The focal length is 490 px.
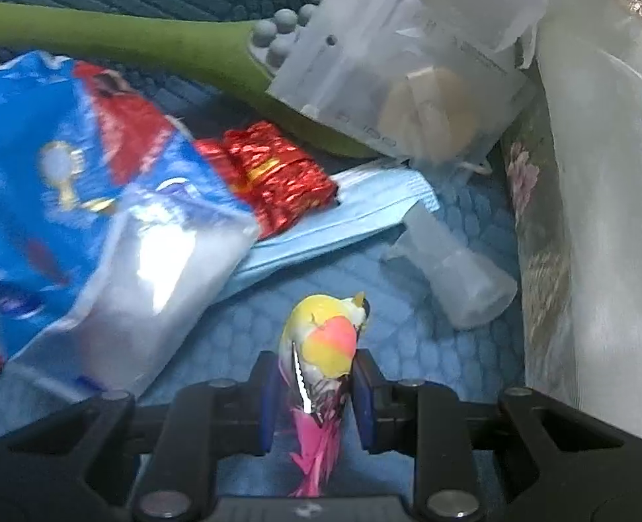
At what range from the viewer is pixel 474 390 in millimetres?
184

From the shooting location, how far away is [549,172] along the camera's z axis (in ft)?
0.614

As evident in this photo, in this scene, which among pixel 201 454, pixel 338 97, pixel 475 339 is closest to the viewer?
pixel 201 454

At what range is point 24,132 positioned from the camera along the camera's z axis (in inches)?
5.90

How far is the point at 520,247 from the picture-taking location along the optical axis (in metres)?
0.207

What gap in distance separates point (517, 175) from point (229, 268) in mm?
146

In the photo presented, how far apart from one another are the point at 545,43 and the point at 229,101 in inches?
7.87

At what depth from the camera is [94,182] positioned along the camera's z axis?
6.44 inches

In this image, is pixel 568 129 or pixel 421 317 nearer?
pixel 568 129

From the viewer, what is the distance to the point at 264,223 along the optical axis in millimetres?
208

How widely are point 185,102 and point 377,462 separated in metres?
0.255

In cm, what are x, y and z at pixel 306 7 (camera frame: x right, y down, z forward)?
(-0.8, -14.0, 24.6)

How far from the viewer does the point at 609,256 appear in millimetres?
135

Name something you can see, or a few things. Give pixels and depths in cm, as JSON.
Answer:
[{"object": "yellow feathered bird toy", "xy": [323, 346], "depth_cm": 13.9}]

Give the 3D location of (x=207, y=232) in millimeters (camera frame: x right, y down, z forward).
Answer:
(-42, -10, 178)

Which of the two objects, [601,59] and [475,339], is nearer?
[601,59]

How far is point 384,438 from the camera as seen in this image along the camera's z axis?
0.098m

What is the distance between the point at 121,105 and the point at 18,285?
8.8 cm
